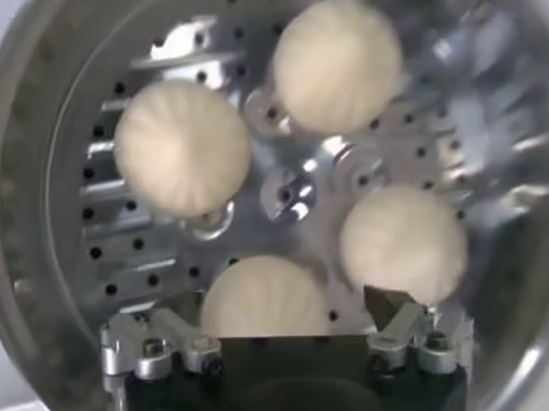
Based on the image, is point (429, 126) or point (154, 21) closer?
point (154, 21)

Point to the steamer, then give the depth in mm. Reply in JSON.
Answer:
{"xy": [17, 192], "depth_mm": 205}

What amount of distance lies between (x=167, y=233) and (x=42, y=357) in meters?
0.098

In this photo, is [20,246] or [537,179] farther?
[537,179]

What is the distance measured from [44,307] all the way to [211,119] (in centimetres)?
12.6

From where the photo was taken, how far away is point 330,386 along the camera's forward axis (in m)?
0.133

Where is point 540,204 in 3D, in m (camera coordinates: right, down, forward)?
(0.147, -0.001, 0.241)

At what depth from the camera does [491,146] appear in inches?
10.68

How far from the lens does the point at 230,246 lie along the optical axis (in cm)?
26.4

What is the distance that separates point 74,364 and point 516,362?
0.219 metres

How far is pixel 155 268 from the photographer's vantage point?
0.846 feet

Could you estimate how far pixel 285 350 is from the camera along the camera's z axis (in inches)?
6.18

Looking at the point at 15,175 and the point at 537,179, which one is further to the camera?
the point at 537,179

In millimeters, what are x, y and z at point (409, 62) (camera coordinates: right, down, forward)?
(87, -92, 281)

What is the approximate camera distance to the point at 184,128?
0.222 m

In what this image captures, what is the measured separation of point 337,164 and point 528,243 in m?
0.117

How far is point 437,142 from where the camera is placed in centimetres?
28.3

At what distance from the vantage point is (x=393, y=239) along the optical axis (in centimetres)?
24.5
